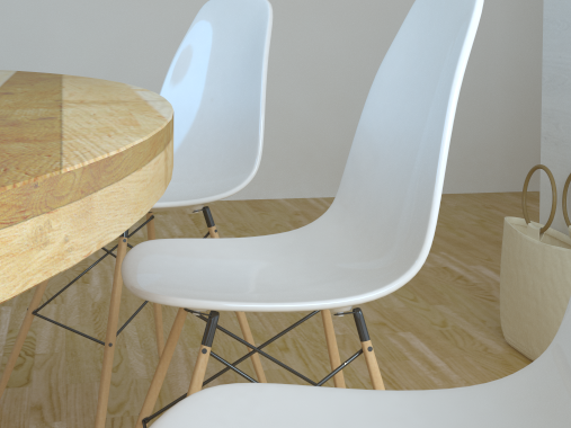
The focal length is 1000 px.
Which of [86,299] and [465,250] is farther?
[465,250]

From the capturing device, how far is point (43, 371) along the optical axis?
2468mm

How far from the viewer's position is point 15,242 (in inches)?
23.6

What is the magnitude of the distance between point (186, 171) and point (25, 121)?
4.43ft

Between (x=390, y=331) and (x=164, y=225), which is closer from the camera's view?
(x=390, y=331)

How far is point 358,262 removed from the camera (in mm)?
1542

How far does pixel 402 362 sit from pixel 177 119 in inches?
32.3

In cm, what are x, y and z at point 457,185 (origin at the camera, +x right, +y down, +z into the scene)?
(87, -15, 507)

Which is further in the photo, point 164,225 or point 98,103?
point 164,225

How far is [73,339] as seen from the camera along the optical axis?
271cm

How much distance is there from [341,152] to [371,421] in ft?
13.1

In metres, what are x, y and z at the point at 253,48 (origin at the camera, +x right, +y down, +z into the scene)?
(-0.07, -0.37, 2.23)

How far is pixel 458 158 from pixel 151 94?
12.5 ft

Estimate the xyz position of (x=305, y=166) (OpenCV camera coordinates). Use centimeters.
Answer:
(10, -23, 488)

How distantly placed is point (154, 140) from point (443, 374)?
5.58 ft

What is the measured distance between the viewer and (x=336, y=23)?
4780 mm

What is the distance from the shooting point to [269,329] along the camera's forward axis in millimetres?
2805

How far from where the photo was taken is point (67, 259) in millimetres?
671

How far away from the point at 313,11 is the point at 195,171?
8.56 feet

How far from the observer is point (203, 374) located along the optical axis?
1.37 metres

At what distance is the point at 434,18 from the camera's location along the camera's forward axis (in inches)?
59.9

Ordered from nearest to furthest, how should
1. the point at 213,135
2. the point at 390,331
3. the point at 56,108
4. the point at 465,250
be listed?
the point at 56,108, the point at 213,135, the point at 390,331, the point at 465,250

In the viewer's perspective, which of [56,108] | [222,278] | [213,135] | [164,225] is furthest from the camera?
[164,225]
